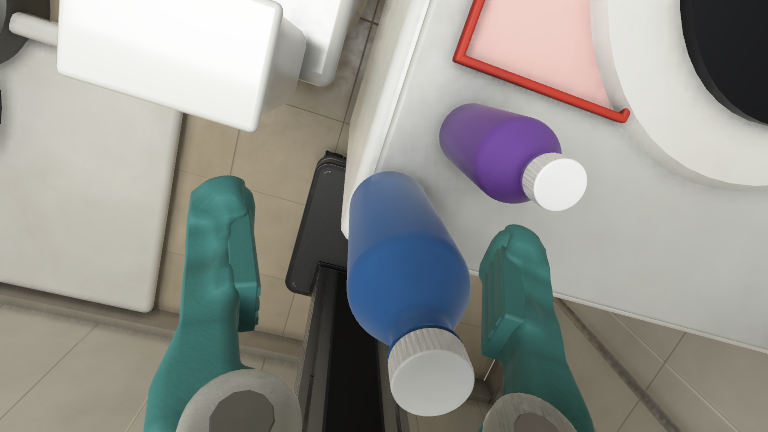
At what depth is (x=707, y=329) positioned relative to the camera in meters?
0.48

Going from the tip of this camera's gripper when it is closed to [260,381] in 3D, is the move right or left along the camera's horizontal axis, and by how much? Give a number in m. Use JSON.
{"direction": "left", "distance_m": 0.018}

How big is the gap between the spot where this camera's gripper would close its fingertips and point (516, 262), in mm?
43

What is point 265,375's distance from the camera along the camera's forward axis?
0.07 meters

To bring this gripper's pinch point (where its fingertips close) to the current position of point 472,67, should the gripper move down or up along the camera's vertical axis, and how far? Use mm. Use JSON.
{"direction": "up", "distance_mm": 136}

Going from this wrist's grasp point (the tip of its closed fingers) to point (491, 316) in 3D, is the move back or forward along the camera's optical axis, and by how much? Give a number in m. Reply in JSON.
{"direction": "back", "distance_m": 0.022}

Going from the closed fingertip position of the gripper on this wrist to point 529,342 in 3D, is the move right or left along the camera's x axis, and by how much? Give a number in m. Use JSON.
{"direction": "right", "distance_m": 0.036}

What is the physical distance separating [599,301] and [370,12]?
3.530 feet

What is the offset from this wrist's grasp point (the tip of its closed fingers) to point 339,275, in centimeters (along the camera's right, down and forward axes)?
(-13.3, 17.7, 105.5)

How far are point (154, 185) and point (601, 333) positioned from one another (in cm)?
150.0

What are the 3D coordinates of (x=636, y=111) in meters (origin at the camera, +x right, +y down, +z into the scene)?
(0.238, -0.099, 0.365)

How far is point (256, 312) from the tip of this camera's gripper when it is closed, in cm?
4.6

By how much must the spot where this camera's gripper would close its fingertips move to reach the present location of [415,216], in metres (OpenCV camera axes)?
(0.024, -0.004, 0.137)

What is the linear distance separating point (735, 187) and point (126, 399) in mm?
1485

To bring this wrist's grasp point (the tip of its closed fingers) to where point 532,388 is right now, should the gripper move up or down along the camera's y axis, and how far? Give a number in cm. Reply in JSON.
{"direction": "down", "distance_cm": 3.1}

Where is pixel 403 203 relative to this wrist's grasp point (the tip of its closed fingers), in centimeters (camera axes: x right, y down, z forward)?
(1.7, -1.3, 16.1)

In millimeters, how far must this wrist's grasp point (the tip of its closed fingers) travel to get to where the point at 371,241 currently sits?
117

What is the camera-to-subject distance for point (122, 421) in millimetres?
1097

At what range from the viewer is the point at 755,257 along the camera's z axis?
45.0cm

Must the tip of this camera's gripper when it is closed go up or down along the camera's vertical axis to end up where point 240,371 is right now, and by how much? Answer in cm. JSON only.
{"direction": "down", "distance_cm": 2.2}
